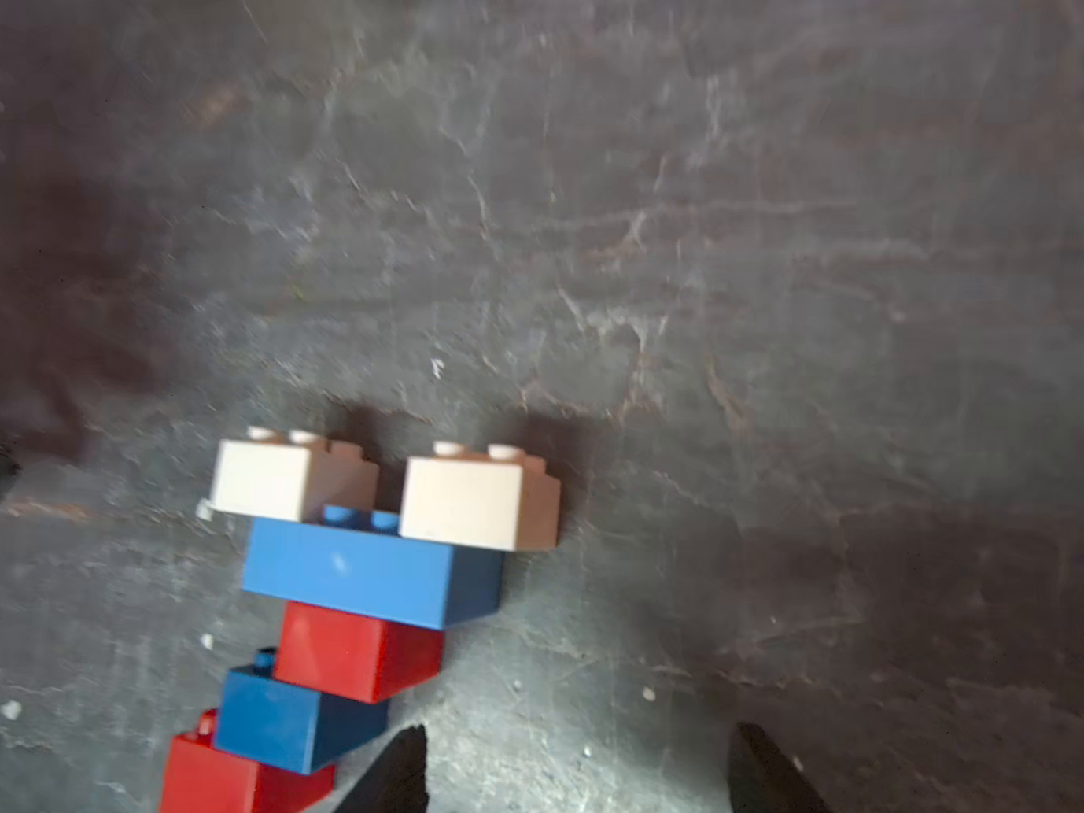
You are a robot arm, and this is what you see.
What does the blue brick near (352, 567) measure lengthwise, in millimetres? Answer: I'd put the blue brick near (352, 567) at 71 mm.
